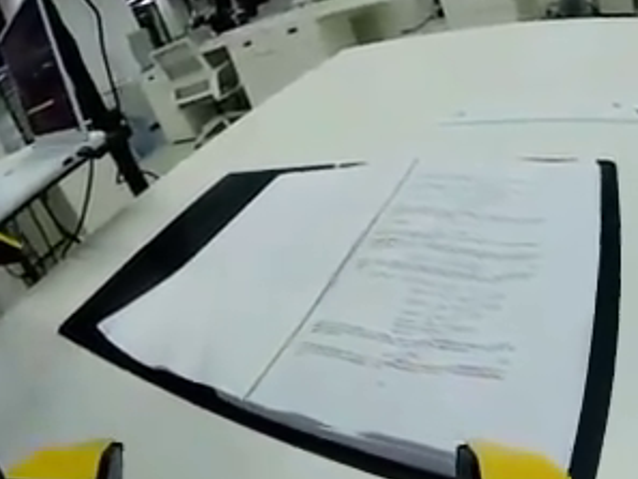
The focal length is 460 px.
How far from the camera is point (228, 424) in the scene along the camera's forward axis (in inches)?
10.29

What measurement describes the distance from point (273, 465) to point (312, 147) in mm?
457

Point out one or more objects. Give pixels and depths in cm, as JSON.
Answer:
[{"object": "folder", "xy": [394, 291], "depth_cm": 30.3}]

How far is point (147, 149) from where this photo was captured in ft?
12.181

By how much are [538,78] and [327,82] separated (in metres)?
0.455

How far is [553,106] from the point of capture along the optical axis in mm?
488

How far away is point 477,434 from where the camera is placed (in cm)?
19.4

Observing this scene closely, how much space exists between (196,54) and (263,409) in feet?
10.773

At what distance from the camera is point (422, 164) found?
44.3cm

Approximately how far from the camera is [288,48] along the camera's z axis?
2631mm

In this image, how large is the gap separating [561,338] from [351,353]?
0.411ft

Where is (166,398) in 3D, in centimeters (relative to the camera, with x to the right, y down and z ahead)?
(-10.7, 11.3, 29.5)

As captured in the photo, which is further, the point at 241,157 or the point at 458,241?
the point at 241,157

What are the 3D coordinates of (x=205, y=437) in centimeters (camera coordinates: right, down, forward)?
(-6.9, 12.3, 25.6)

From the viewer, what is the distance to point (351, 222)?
399mm

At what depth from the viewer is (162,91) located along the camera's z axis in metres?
3.385

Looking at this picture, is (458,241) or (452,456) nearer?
(452,456)

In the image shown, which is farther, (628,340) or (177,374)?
(177,374)
